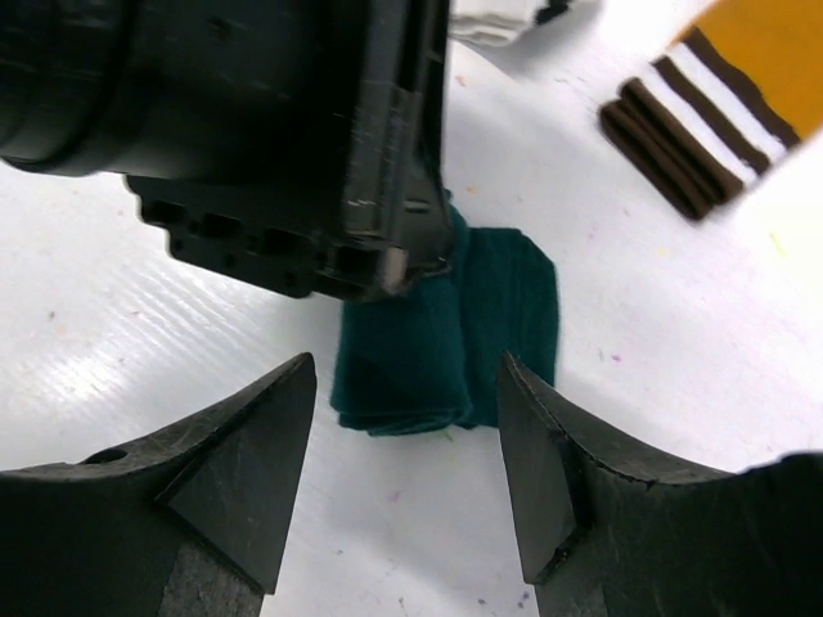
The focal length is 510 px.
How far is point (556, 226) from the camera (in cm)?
22.6
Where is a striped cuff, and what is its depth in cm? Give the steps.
Location: (692, 122)
Opposite edges: (646, 72), (750, 185)
Size in pixels = √((750 − 646)² + (185 − 72)²) = 154 px
Real size ≈ 7.1 cm
Distance from the camera = focal length × real size ÷ size in pixels = 510 × 7.1 ÷ 154 = 23.5 cm
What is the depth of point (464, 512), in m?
0.199
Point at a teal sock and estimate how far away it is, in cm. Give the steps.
Location: (418, 354)
Opposite edges: (439, 429), (457, 212)
Size in pixels = √((457 − 439)² + (429 − 212)²) = 218 px
Real size ≈ 8.6 cm
Distance from the camera = focal length × real size ÷ size in pixels = 510 × 8.6 ÷ 218 = 20.1 cm
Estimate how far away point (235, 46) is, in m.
0.080
